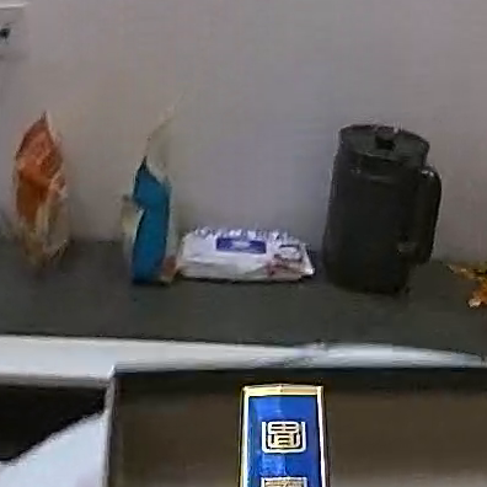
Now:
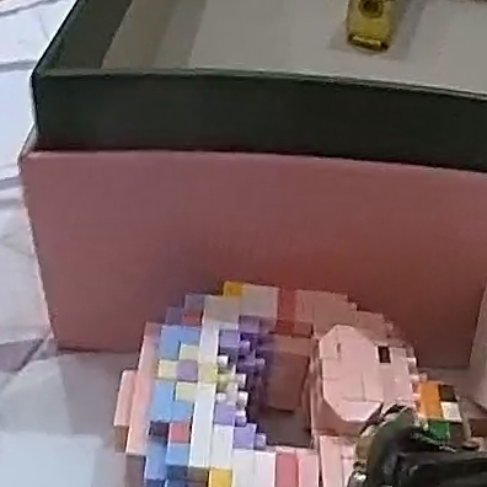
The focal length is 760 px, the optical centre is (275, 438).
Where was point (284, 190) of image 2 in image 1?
out of view
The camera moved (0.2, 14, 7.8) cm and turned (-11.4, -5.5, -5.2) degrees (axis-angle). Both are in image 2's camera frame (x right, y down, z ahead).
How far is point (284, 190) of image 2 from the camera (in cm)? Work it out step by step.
In image 1: out of view, so can't triangulate
Depth by eye ≈ 11.7 cm
